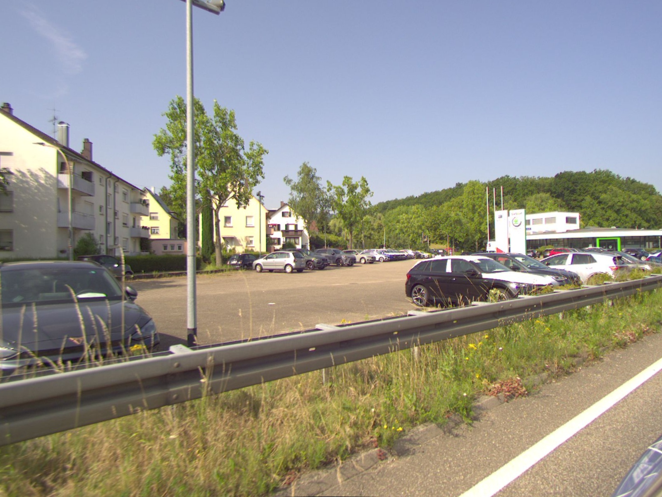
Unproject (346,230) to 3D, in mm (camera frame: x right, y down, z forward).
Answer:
(2211, -2547, 59434)

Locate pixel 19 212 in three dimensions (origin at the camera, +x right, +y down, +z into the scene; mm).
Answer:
(-22618, -2494, 29775)

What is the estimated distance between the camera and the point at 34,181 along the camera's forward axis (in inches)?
1182

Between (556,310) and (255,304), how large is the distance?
8126 millimetres

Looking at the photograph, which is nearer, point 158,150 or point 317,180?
point 158,150

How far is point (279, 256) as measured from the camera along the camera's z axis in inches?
1103

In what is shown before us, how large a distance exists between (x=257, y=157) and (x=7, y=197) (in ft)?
62.2

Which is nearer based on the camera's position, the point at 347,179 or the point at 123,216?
the point at 123,216

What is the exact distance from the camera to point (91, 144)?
1707 inches

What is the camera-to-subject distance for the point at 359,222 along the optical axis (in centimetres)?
5634

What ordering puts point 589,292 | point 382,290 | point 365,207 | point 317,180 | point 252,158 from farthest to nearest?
point 365,207
point 317,180
point 252,158
point 382,290
point 589,292

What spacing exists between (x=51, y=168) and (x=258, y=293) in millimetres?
24802

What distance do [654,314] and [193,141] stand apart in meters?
8.75

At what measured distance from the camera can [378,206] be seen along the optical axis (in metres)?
64.1

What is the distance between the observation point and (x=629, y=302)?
9027mm

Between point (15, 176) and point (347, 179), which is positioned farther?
point (347, 179)

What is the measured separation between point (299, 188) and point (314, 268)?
13.7 metres

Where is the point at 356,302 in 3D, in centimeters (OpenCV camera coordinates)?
(82, 162, 1294)

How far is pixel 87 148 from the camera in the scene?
42991mm

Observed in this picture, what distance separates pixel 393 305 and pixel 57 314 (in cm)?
961

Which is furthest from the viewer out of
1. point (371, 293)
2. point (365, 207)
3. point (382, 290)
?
point (365, 207)

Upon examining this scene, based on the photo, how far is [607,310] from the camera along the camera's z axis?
7.63m

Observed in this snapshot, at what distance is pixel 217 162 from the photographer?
29.6 metres
